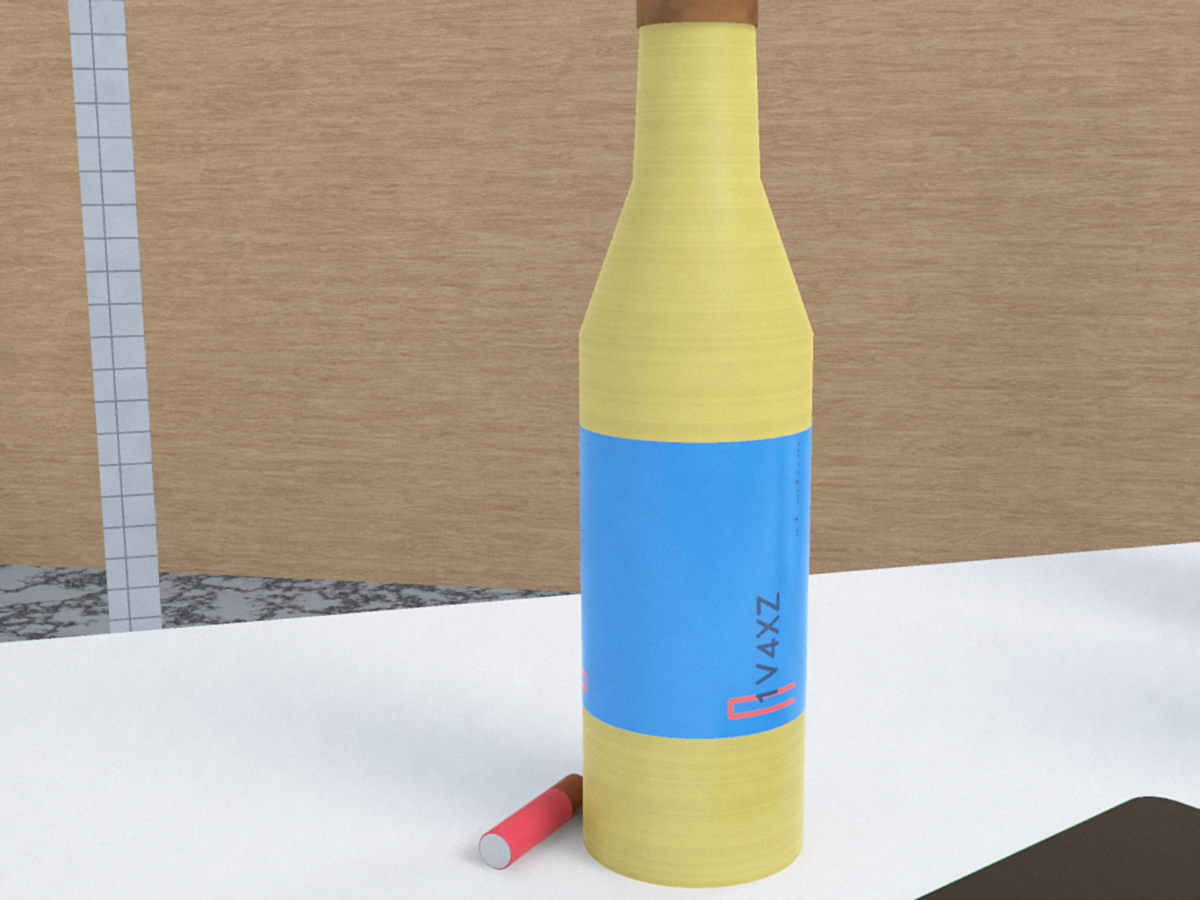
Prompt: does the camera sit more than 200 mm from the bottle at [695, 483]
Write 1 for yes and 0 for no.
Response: 1

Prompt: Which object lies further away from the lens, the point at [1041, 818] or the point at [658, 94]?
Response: The point at [1041, 818], it's more distant.

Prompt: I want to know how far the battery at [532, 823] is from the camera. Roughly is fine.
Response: It's 403 mm away.

